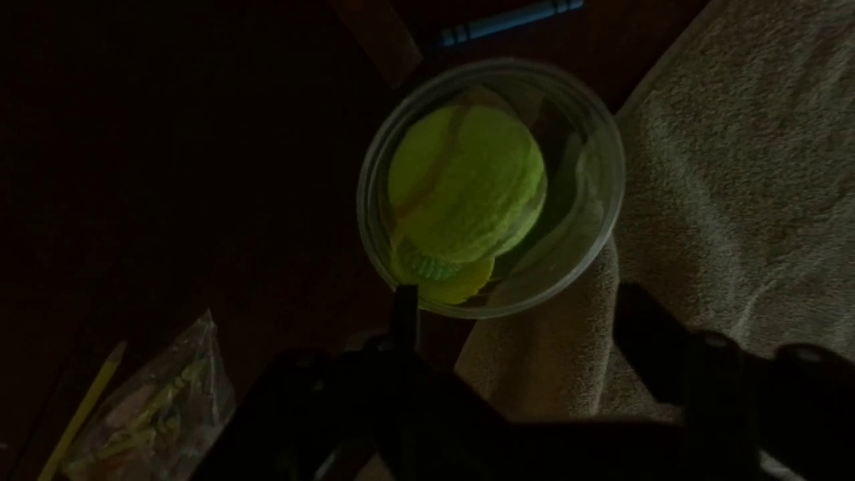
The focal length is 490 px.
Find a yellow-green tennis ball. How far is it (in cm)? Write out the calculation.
Position in the image: (467, 180)
Opposite edges: (389, 200), (543, 164)
Apparent span = sqrt((543 - 389)^2 + (200 - 164)^2) = 158 px
Real span ≈ 5.7 cm
Depth = focal length * real span / apparent span = 490 * 5.7 / 158 = 17.7 cm
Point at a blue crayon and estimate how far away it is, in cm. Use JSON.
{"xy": [511, 24], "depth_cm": 24.6}
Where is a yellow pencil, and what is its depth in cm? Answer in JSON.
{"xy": [83, 411], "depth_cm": 30.9}
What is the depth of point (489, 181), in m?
0.169
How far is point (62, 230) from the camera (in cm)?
26.0
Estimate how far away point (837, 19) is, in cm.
27.0
